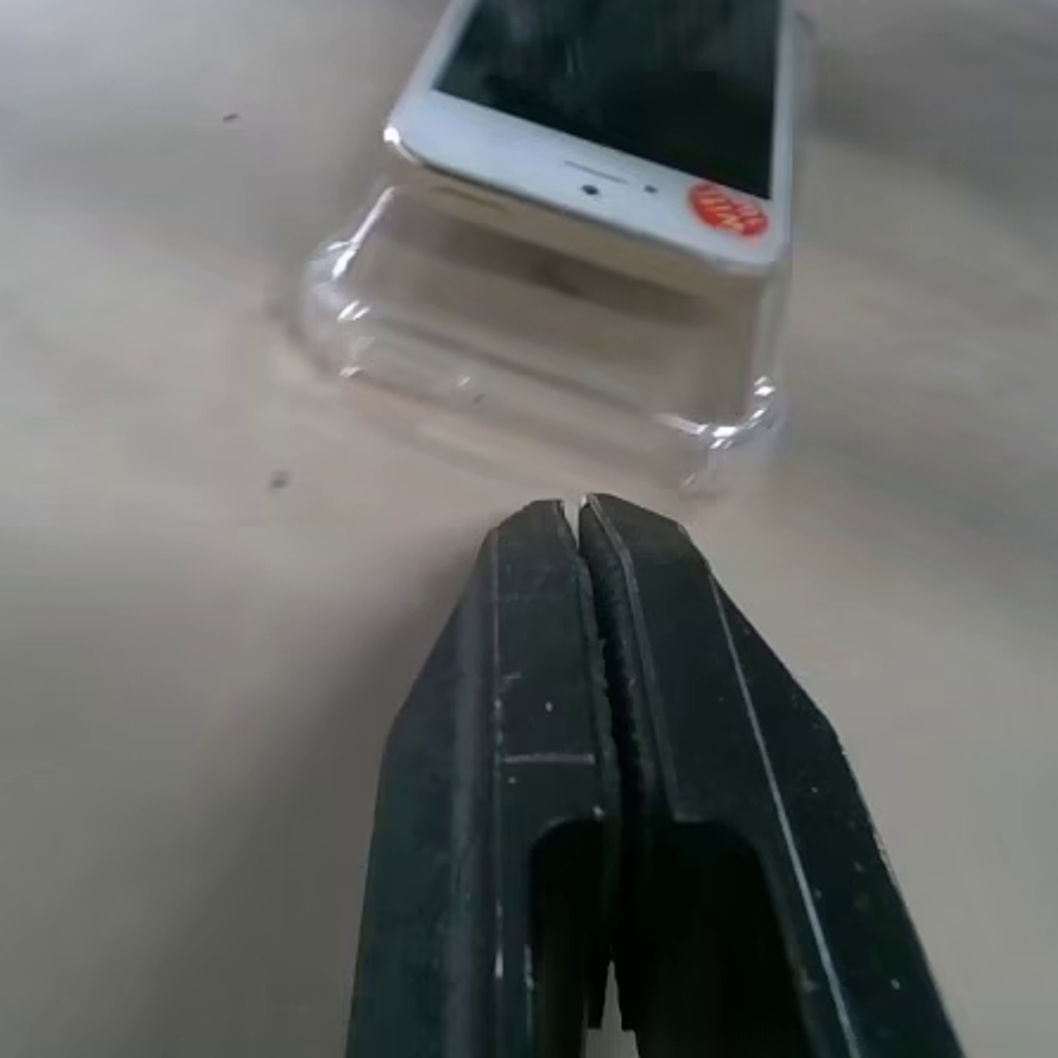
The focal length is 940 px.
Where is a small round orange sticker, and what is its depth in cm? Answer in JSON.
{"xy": [734, 214], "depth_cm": 11.5}
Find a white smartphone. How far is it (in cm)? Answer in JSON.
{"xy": [691, 179], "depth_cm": 11.8}
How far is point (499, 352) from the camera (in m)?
0.12
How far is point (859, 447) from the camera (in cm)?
12.1
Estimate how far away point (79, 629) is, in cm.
8.9
